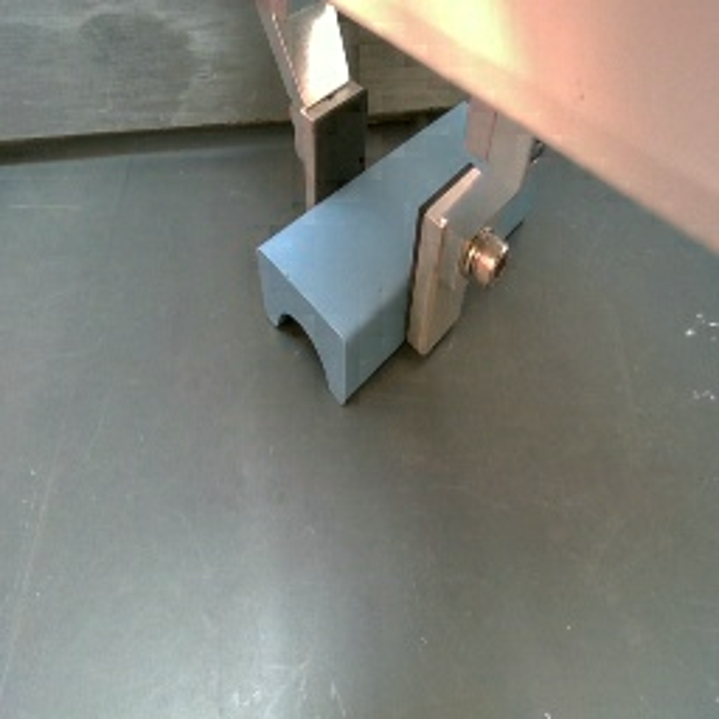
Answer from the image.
<question>How long would a straight line from pixel (315, 681) to pixel (231, 436) be (cm)? Digits only.</question>
<answer>5.4</answer>
<question>From the camera, how far is pixel (459, 492) (cm)? Digits only.</question>
<answer>11.7</answer>
<question>pixel (113, 119) vs pixel (332, 394), which is further away</question>
<answer>pixel (113, 119)</answer>
<question>Is pixel (706, 414) at less than 24 centimeters from the camera?</question>
<answer>yes</answer>
<question>In terms of depth, which comes first from the camera: pixel (315, 681) or pixel (231, 436)?</question>
<answer>pixel (315, 681)</answer>
<question>What is the depth value of pixel (540, 228) (cm)? Digits only.</question>
<answer>17.2</answer>
<question>Measure the straight-line distance from pixel (540, 228) to pixel (459, 492). (in cm) Digits only.</question>
<answer>9.7</answer>
